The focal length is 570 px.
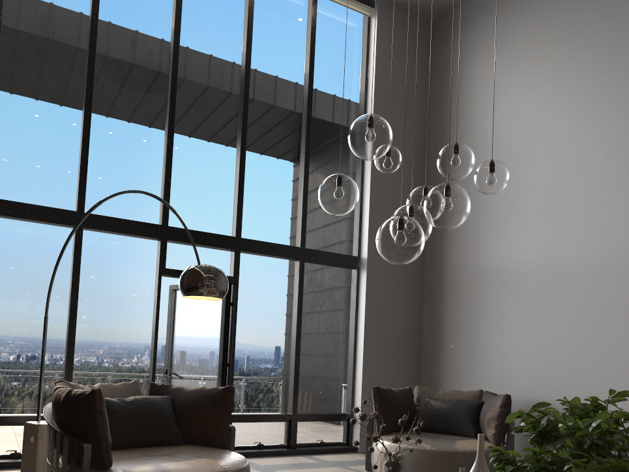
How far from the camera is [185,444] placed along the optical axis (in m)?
4.39

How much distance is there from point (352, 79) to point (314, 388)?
4137mm

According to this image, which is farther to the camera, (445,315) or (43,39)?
(445,315)

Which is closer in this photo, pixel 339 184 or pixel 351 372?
pixel 339 184

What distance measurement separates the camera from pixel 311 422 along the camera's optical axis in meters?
6.87

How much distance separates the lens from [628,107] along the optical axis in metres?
5.67

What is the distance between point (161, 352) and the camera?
72.5 ft

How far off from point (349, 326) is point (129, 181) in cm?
320

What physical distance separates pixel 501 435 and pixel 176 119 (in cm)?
485

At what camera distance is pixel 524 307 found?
246 inches

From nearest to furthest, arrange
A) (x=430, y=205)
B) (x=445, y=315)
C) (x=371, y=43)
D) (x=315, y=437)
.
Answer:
1. (x=430, y=205)
2. (x=315, y=437)
3. (x=445, y=315)
4. (x=371, y=43)

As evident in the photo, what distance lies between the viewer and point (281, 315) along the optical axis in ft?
22.8

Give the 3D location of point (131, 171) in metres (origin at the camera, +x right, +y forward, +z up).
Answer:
(-1.97, 6.36, 0.68)

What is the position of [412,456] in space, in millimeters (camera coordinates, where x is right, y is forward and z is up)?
(901, 4998, -2008)

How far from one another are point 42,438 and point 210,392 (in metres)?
1.37

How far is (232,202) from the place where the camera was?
689cm

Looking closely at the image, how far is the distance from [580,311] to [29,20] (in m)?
6.22

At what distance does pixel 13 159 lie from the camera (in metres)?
5.80

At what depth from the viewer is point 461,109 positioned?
25.4 feet

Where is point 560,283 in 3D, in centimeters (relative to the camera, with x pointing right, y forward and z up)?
(256, 592, -49)

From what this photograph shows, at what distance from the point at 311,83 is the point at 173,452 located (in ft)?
16.8

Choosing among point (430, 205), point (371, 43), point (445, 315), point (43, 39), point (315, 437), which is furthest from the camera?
point (371, 43)
